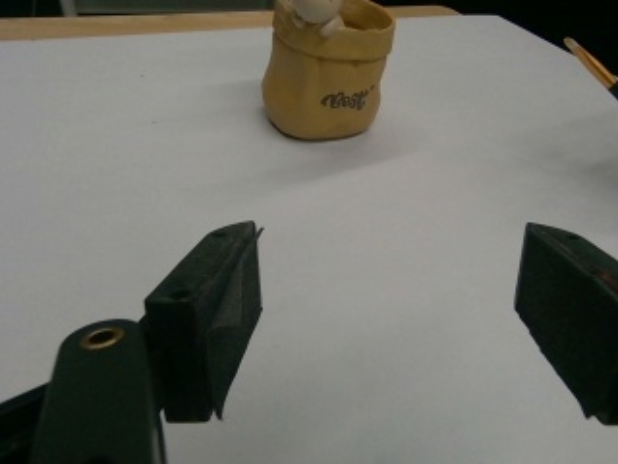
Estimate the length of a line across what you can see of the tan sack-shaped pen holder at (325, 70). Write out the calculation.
Physical size ≈ 7.4 cm
Edges: (270, 59), (381, 77)
Apparent size = √((381 − 270)² + (77 − 59)²) = 112 px
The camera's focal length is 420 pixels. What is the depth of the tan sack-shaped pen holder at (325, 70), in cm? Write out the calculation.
Depth = focal length × physical size ÷ apparent size = 420 × 7.4 ÷ 112 = 27.8 cm
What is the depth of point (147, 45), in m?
0.356
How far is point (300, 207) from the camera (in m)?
0.245
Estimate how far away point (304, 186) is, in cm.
26.0
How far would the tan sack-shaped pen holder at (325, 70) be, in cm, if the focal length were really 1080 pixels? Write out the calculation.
Depth = focal length × physical size ÷ apparent size = 1080 × 7.4 ÷ 112 = 71.4 cm
